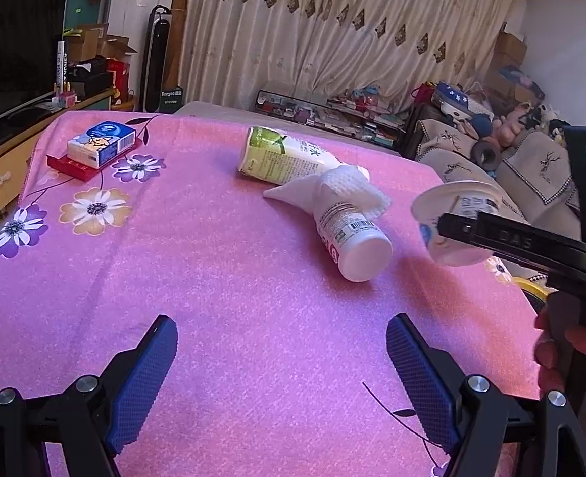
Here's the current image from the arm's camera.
distance from the spot at pixel (52, 228) to the counter at pixel (230, 311): 175mm
depth to the spot at pixel (227, 48): 2359mm
real distance the barcode label at pixel (349, 236) to the cup at pixel (457, 251): 97mm
depth of the barcode label at pixel (349, 236): 238mm
depth to the cup at pixel (457, 251): 236mm
